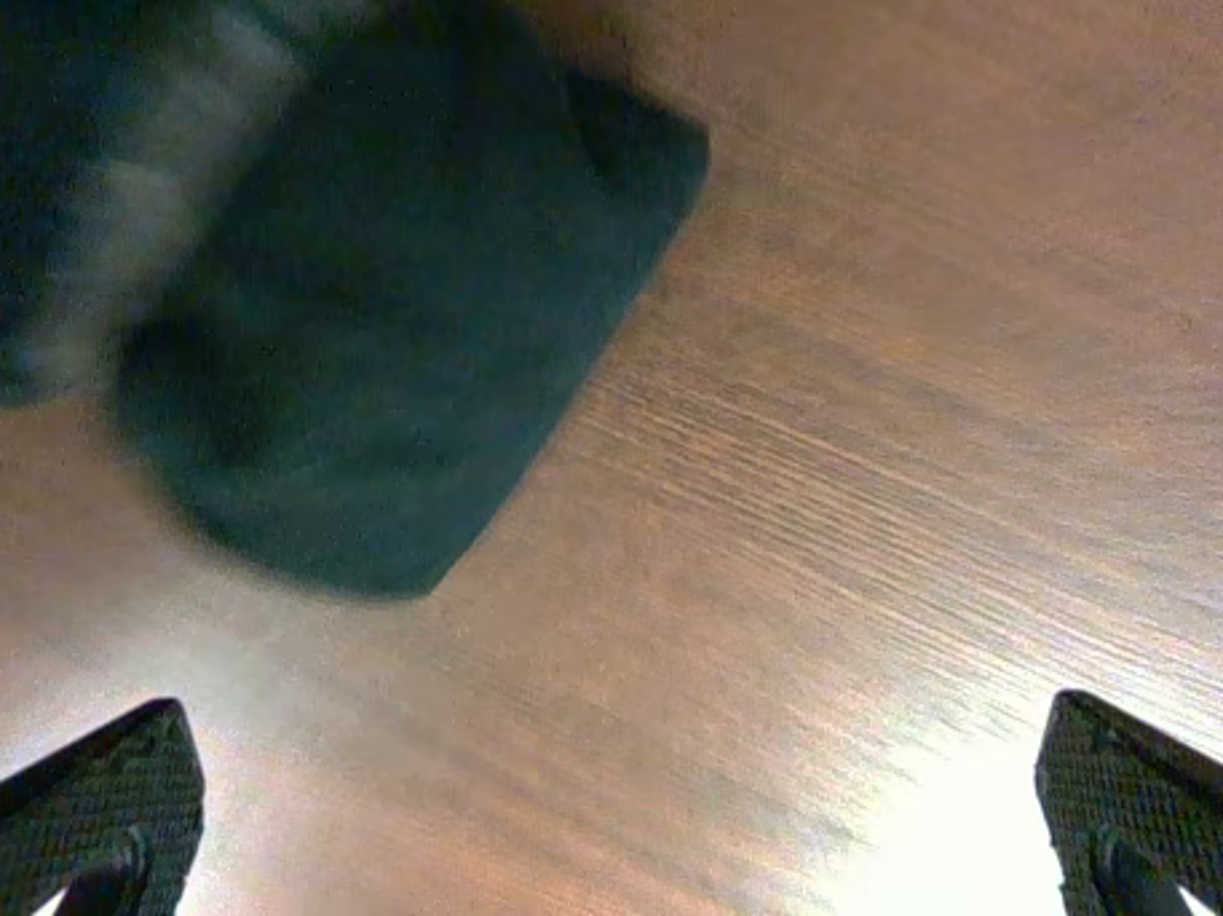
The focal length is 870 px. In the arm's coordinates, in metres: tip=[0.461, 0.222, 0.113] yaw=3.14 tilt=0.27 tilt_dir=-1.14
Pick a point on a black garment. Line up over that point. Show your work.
Black garment: pixel (365, 349)
Going straight down, the gripper lands at: (681, 474)
Offset right in the image ≈ -0.061 m
Offset up in the image ≈ 0.033 m
Image right, in the arm's axes = (cos(yaw), sin(yaw)) = (cos(3.14), sin(3.14)) = (-1.000, 0.002)
Image up, in the arm's axes = (-sin(yaw), cos(yaw)) = (-0.002, -1.000)
Move = offset right × image right + offset up × image up = -0.061 × (-1.000, 0.002) + 0.033 × (-0.002, -1.000) = (0.061, -0.033) m
New position = tip + move = (0.461, 0.222) + (0.061, -0.033) = (0.522, 0.189) m
Distance to move = √(0.061² + (-0.033)²) = 0.069 m
Already lined up (within 0.02 m)? 0.069 ≥ 0.02, so no
